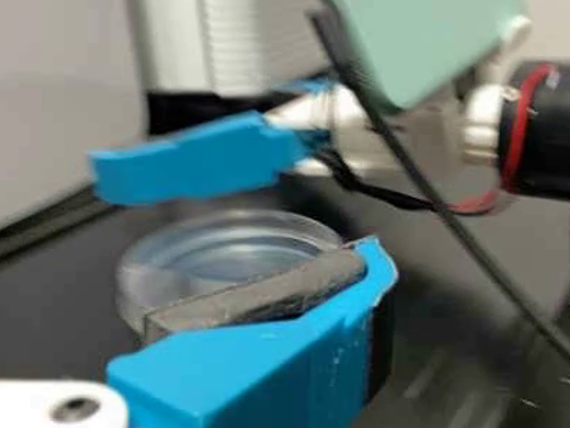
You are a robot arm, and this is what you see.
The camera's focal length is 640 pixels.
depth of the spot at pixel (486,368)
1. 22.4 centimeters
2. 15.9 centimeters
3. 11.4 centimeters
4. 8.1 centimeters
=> 1.
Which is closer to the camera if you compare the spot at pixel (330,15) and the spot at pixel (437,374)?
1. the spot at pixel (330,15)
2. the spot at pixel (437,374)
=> 1.
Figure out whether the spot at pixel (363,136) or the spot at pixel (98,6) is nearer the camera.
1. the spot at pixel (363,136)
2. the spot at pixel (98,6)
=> 1.
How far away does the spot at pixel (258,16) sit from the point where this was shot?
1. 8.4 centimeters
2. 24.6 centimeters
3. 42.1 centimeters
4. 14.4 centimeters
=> 3.
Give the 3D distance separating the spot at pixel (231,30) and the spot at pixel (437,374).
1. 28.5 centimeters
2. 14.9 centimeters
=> 1.
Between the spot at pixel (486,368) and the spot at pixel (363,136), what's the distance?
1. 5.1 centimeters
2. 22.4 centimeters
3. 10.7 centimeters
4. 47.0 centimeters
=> 3.
